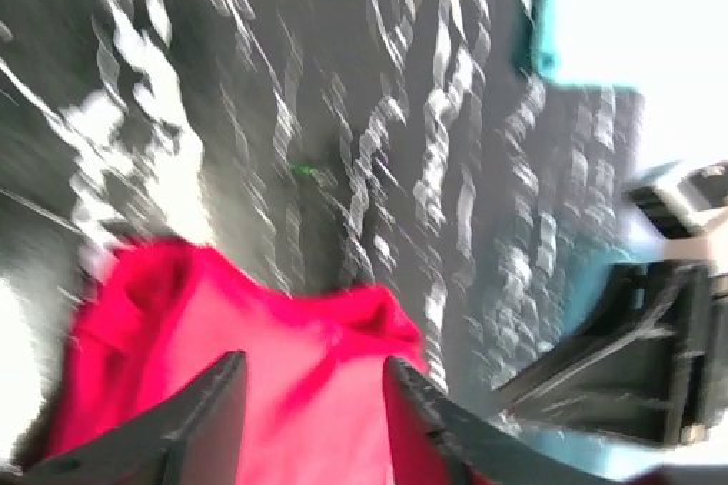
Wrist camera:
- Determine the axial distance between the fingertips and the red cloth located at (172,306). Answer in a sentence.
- Along the tool axis, the red cloth located at (172,306) sits beyond the tool tip by 5.4 centimetres.
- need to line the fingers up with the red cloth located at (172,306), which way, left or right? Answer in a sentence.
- Measured against the claw, the red cloth located at (172,306) lies left.
